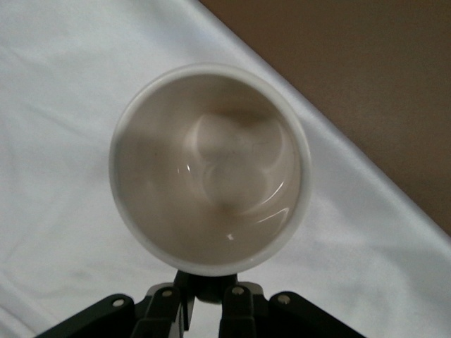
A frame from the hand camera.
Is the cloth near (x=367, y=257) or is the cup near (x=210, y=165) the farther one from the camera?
cloth
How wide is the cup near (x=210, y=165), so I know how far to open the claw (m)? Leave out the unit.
0.094
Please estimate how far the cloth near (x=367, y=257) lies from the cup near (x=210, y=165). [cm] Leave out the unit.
19.5
